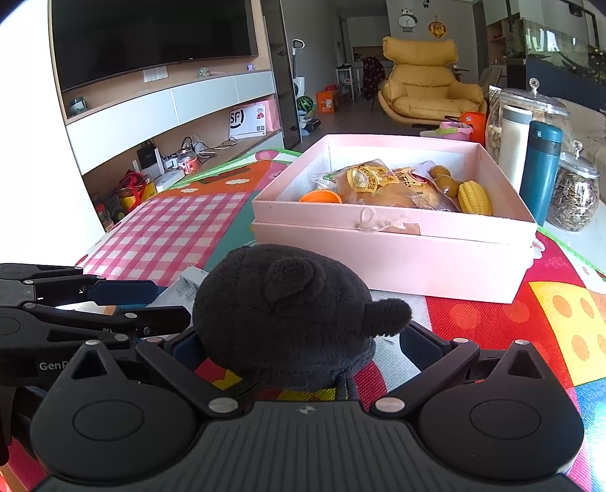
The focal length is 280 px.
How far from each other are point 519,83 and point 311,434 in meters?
2.474

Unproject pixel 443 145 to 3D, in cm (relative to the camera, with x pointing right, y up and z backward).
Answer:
(16.3, 13.1, -29.1)

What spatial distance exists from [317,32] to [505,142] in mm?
4528

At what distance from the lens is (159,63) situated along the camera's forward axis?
1024 millimetres

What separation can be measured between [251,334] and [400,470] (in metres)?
0.070

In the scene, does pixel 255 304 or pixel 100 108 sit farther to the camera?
pixel 100 108

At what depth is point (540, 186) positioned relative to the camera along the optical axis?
1.102 ft

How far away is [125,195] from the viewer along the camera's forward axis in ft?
3.508

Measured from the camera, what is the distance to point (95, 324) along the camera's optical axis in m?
0.109

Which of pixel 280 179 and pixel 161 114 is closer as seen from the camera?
pixel 280 179

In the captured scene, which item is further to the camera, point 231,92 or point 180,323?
point 231,92

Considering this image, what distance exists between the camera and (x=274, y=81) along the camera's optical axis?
1.939m

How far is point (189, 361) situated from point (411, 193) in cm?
20.3

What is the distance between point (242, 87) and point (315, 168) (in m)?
1.678

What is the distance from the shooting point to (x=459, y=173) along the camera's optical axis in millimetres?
302

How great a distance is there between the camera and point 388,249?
0.582 ft

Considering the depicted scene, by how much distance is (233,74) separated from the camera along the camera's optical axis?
1.461 meters

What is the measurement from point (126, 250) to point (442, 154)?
402 millimetres

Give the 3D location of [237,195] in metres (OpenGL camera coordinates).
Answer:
(-0.098, 0.086, -0.389)

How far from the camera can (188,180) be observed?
1.581 feet

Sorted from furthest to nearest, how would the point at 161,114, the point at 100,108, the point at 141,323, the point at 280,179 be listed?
1. the point at 161,114
2. the point at 100,108
3. the point at 280,179
4. the point at 141,323

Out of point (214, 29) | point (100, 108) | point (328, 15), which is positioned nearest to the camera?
point (100, 108)

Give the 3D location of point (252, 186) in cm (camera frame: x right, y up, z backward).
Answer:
(-8.0, 10.3, -40.7)
